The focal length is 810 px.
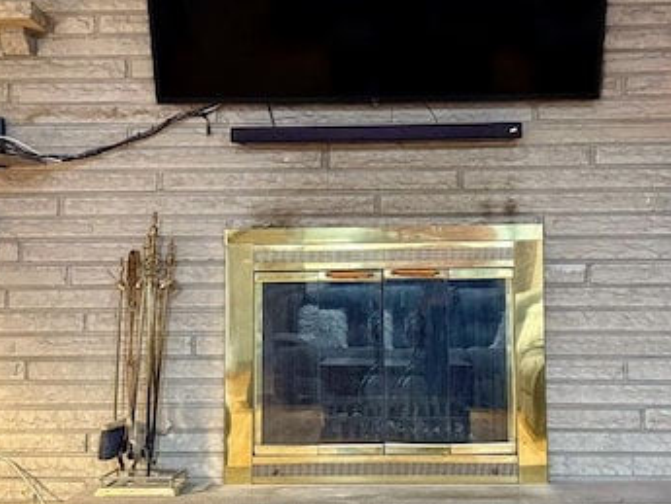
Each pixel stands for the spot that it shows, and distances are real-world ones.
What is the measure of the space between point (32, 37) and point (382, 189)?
1.27 metres

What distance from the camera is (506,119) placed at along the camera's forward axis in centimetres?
263

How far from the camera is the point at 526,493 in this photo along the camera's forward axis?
2.43m

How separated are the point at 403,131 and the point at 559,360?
0.89 m

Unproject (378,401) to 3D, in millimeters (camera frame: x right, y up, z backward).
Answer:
(140, -485, -2632)

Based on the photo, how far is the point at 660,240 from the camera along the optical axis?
2582mm

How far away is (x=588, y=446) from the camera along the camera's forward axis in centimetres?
257

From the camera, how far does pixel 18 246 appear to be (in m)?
2.73

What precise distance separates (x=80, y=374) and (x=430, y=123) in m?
1.41

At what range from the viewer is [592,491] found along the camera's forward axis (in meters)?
2.41

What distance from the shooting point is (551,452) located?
2573 mm

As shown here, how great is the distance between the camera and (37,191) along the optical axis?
8.97ft

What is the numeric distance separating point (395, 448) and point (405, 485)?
4.7 inches

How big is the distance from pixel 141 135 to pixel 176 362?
2.49 ft

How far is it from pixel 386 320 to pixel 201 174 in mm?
776

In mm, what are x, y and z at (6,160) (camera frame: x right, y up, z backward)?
(-1052, 293, -2644)

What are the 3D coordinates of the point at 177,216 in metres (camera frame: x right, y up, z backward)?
(-0.52, 0.12, -2.70)

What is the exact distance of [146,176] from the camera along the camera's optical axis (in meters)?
2.71
